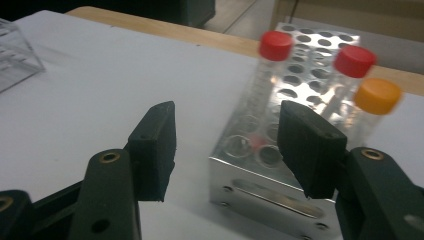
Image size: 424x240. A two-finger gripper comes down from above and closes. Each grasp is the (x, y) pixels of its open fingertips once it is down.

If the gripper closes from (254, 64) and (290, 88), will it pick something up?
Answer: Yes

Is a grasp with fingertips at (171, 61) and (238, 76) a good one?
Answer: No

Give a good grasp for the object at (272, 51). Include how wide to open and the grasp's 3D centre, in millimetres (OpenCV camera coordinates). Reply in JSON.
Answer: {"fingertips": [[244, 90], [290, 65]], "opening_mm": 49, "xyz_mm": [41, -31, 158]}

